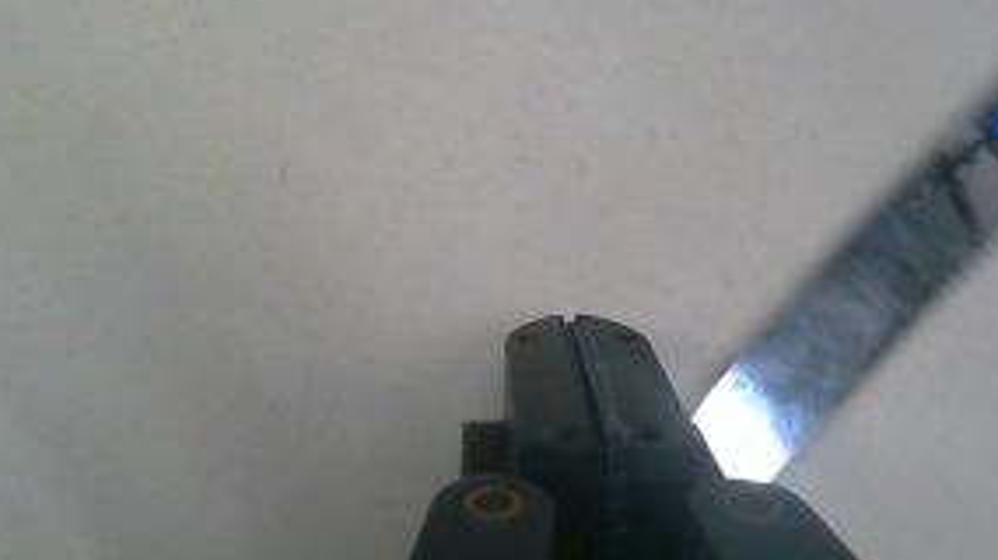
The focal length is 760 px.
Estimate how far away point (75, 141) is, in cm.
13.3
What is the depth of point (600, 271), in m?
0.119
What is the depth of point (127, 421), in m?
0.123
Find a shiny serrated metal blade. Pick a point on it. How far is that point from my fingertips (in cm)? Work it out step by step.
Where the fingertips would meet: pixel (559, 379), depth ≈ 11.2 cm
Shiny serrated metal blade: pixel (796, 372), depth ≈ 11.3 cm
Ahead = object depth − fingertip depth = 11.3 − 11.2 = 0.1 cm
Right of the fingertips ≈ 3.5 cm
Down from the fingertips ≈ -0.1 cm
Straight-line distance = √(ahead² + right² + down²) = √(0.1² + 3.5² + (-0.1)²) = 3.5 cm
